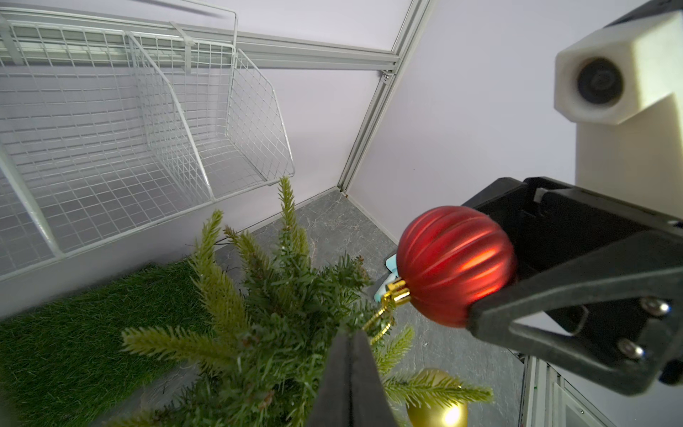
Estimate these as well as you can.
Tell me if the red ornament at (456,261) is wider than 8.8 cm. no
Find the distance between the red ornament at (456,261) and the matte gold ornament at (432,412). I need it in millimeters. ~194 mm
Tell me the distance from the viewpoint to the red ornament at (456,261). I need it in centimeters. ~9.9 cm
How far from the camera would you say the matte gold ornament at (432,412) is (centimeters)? ~21.6 cm
